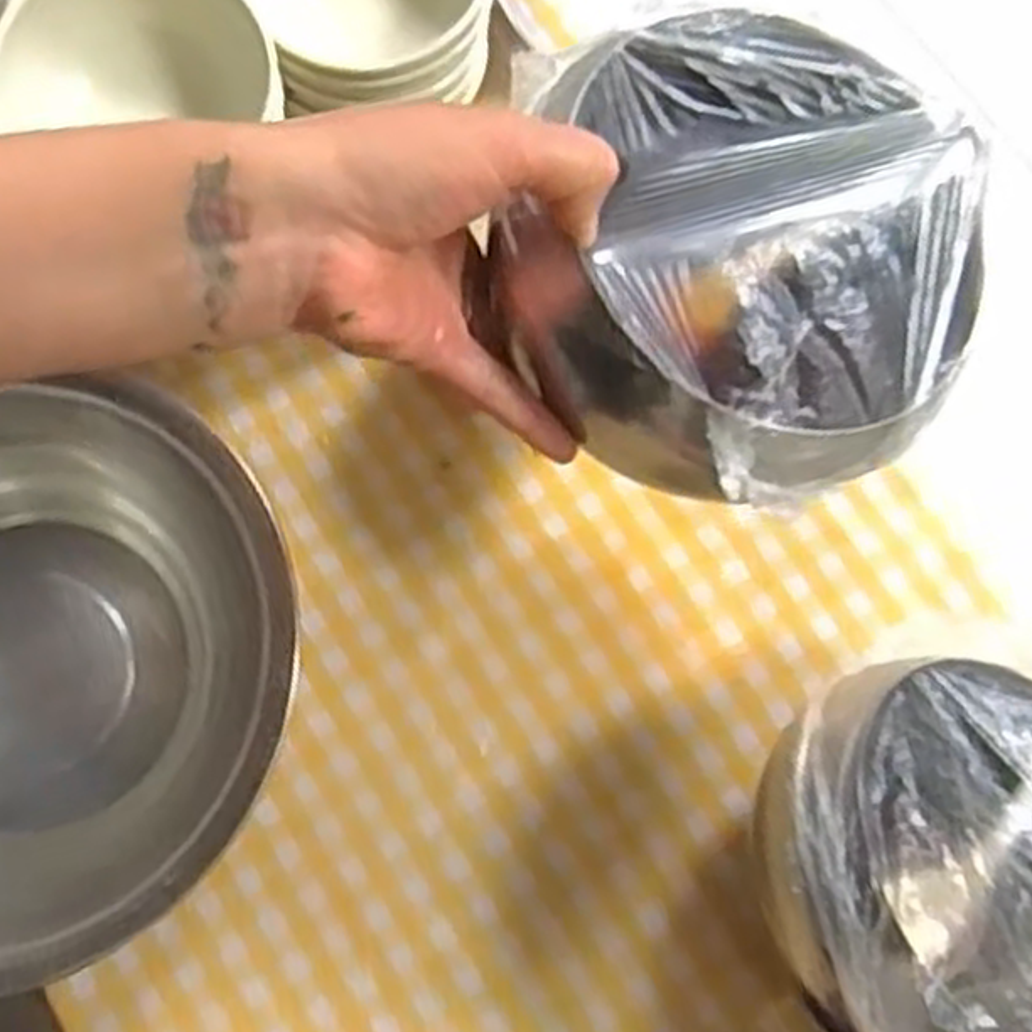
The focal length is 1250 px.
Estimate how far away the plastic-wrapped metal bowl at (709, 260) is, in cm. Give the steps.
Edge pixels: (471, 274), (983, 270)
Real size ≈ 17.8 cm
Apparent size = √((983 − 471)² + (274 − 270)²) = 512 px
Depth = focal length × real size ÷ apparent size = 1250 × 17.8 ÷ 512 = 43.5 cm
